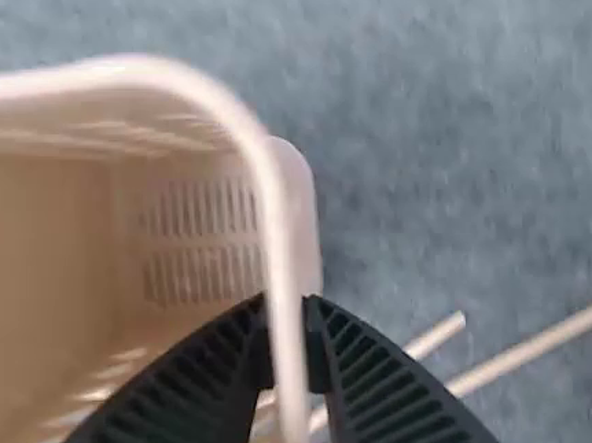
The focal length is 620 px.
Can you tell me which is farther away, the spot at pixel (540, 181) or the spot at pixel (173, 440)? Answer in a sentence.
Between the spot at pixel (540, 181) and the spot at pixel (173, 440), the one lying at greater depth is the spot at pixel (540, 181).
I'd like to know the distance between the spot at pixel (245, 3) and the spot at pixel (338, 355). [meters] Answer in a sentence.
Taking depth into account, the spot at pixel (245, 3) and the spot at pixel (338, 355) are 0.195 m apart.
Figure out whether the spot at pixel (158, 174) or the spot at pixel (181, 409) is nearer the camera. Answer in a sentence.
Comparing the spot at pixel (181, 409) with the spot at pixel (158, 174), the nearer to the camera is the spot at pixel (181, 409).
